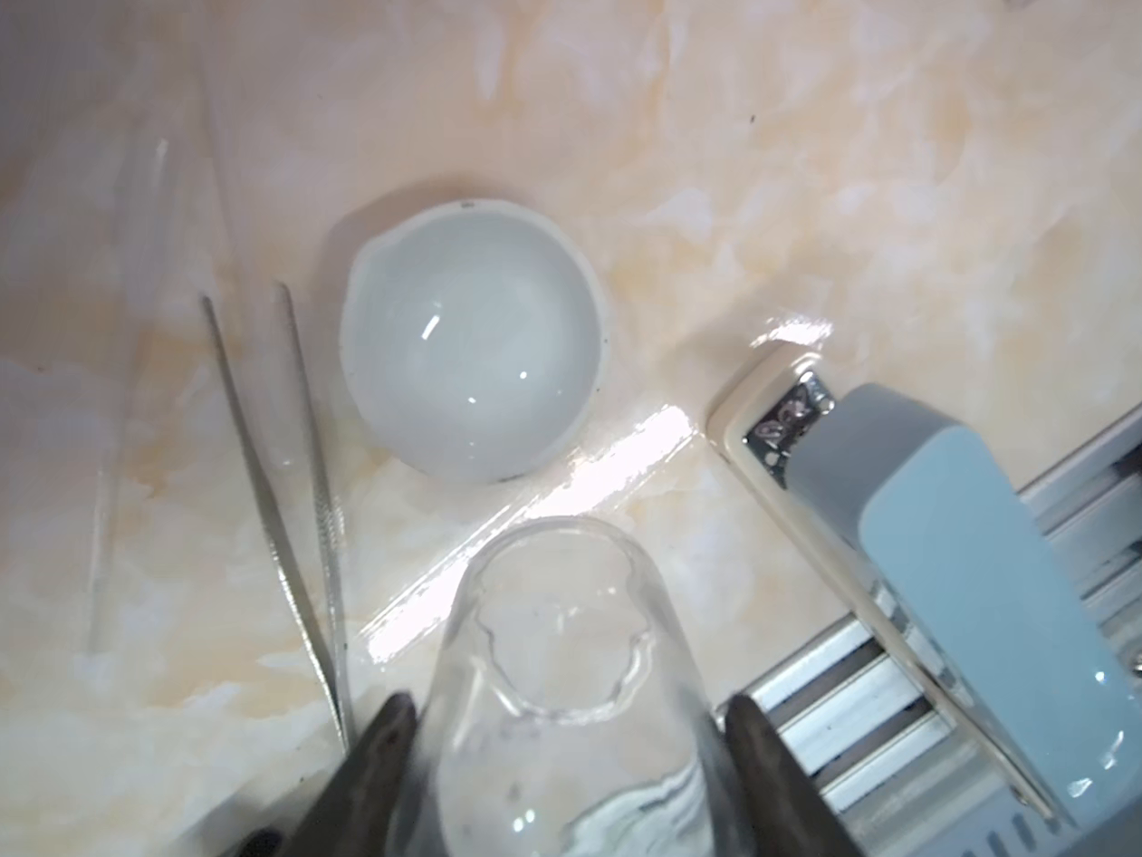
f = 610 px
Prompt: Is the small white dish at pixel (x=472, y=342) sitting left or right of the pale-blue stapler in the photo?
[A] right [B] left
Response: B

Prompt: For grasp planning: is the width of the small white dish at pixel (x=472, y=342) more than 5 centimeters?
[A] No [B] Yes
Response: B

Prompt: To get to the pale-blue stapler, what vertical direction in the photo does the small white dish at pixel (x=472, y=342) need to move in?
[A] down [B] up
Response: A

